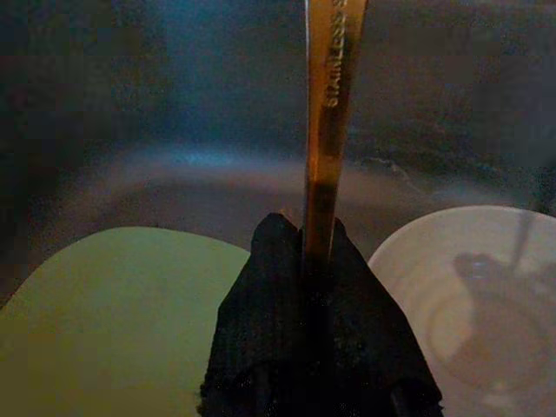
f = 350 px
Please verify whether the lens is less than 60 centimeters from the spot at x=486, y=36.
yes
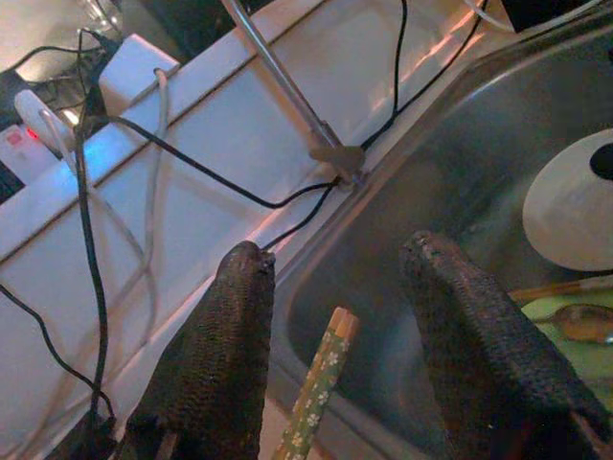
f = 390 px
Please verify whether the lens is less than 26 centimeters from the spot at x=374, y=382.
no
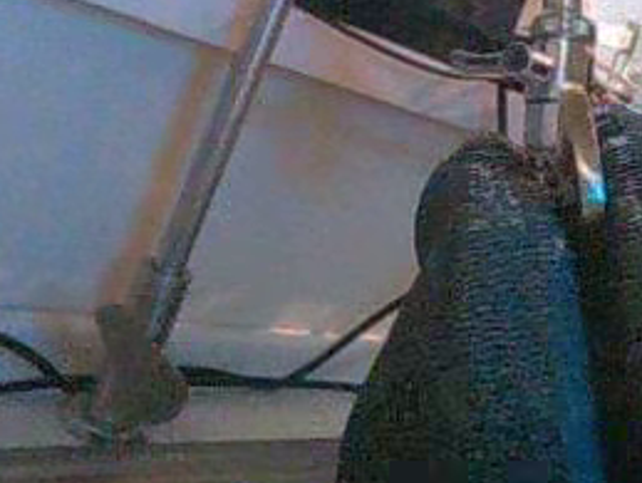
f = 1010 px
Please verify whether the lens is less than 150 centimeters from the spot at x=268, y=343.
yes
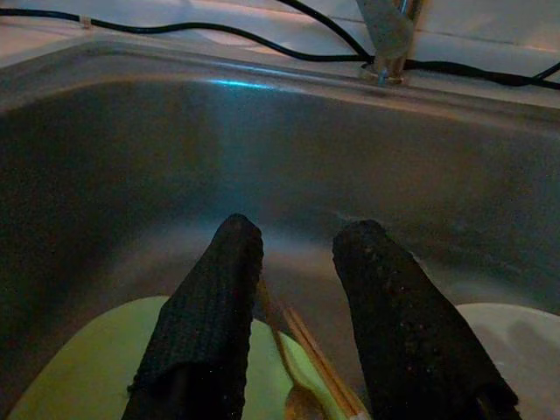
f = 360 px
Please verify whether the lens is less than 19 centimeters from the spot at x=169, y=174.
no
